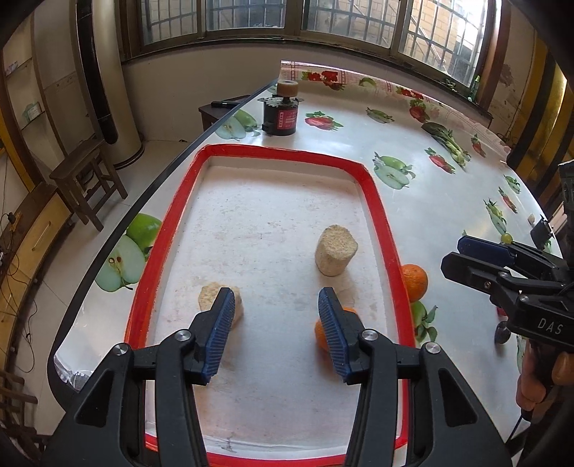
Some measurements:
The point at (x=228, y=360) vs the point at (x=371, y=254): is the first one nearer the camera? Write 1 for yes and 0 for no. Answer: 1
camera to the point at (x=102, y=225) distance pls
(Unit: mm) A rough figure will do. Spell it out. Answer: one thousand one hundred twelve millimetres
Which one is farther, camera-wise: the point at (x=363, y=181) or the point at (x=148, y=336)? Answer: the point at (x=363, y=181)
